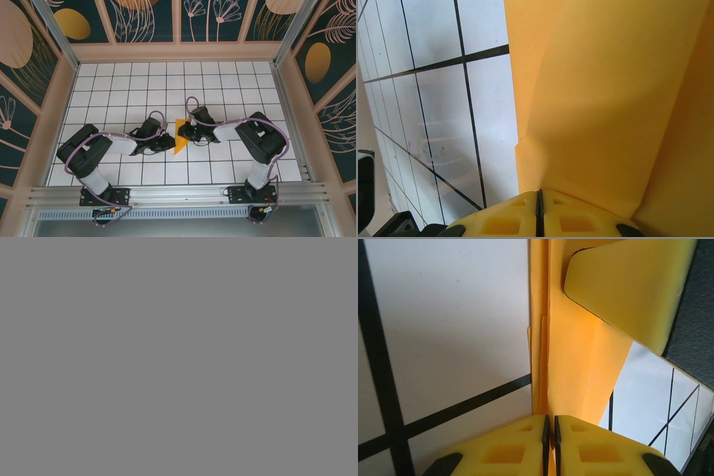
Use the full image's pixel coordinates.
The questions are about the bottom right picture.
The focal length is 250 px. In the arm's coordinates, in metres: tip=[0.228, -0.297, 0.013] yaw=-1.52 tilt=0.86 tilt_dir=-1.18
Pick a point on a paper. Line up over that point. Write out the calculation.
Paper: pixel (587, 346)
Going straight down, the gripper lands at: (541, 420)
Offset right in the image ≈ 0.025 m
Offset up in the image ≈ 0.026 m
Image right, in the arm's axes = (cos(yaw), sin(yaw)) = (cos(-1.52), sin(-1.52)) = (0.051, -0.999)
Image up, in the arm's axes = (-sin(yaw), cos(yaw)) = (0.999, 0.051)
Move = offset right · image right + offset up · image up = 0.025 · (0.051, -0.999) + 0.026 · (0.999, 0.051) = (0.027, -0.024) m
Goal = tip + move = (0.228, -0.297) + (0.027, -0.024) = (0.255, -0.321) m
Length of the move = √(0.027² + (-0.024)²) = 0.036 m
Already lined up (within 0.02 m)? 0.036 ≥ 0.02, so no
